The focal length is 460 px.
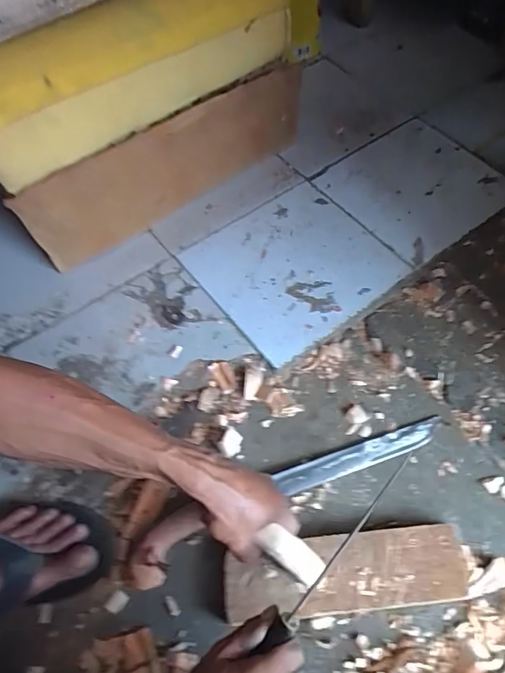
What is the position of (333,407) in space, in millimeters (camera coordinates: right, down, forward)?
(119, 102, 645)

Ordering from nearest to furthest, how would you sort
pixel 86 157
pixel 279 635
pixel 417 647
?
pixel 279 635 → pixel 417 647 → pixel 86 157

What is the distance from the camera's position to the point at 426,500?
21.87 inches

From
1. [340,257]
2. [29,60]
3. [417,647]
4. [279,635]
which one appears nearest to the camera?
[279,635]

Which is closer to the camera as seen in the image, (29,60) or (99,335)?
(29,60)

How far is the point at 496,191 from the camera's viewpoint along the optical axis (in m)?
0.806

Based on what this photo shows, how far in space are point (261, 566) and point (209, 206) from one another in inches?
24.15

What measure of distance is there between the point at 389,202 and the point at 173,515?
628 mm

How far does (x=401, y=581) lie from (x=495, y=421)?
25.4cm

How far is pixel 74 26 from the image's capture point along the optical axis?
0.610m

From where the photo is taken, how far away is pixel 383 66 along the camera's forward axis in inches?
41.40

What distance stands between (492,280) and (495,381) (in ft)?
0.623

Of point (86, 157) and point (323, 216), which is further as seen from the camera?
point (323, 216)

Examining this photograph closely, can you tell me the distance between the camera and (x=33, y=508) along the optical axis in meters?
0.610

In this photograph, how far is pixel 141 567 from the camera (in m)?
0.547

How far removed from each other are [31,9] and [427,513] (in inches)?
29.61

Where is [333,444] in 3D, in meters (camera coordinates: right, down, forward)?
(0.113, 0.148, 0.613)

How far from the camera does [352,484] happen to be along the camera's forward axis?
1.916ft

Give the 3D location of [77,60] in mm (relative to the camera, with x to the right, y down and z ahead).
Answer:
(-208, -338, 624)

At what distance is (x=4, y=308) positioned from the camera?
80.3 cm

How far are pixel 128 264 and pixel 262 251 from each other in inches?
8.82

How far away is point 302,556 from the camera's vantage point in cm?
46.9

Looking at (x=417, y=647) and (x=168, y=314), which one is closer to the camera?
(x=417, y=647)
